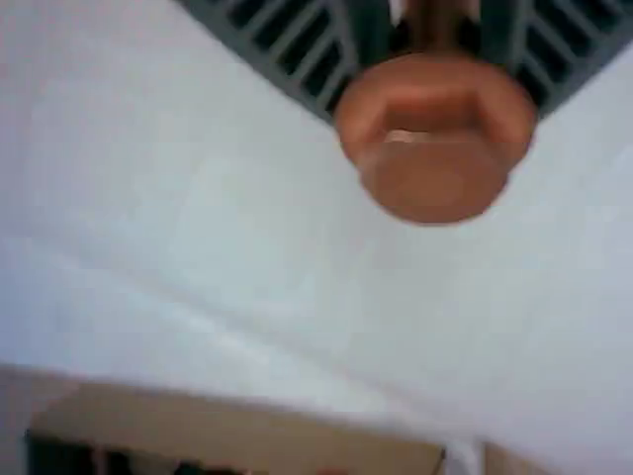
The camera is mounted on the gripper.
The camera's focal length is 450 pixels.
the spot at (x=79, y=266) depth value - 30.6 centimeters.
estimated depth of the spot at (x=372, y=427) - 30.5 centimeters.
the spot at (x=282, y=427) depth estimate - 29.5 centimeters.
the spot at (x=207, y=415) depth - 29.0 centimeters.
camera depth of the spot at (x=37, y=328) - 28.8 centimeters.
